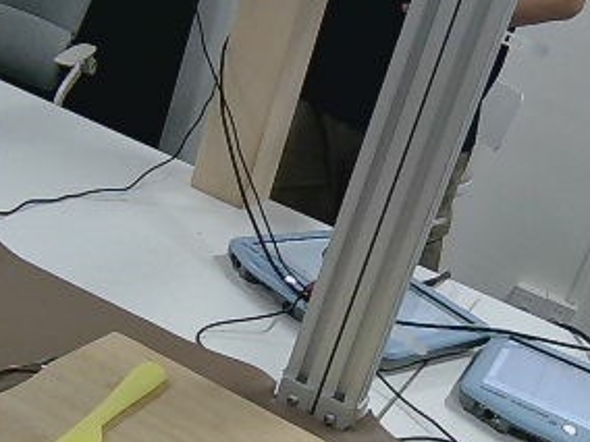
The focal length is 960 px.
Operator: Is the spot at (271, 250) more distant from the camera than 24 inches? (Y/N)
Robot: Y.
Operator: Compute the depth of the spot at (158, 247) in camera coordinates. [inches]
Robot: 47.8 inches.
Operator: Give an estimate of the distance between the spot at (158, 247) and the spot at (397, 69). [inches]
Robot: 24.8 inches.
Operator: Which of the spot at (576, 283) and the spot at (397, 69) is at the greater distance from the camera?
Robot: The spot at (576, 283).
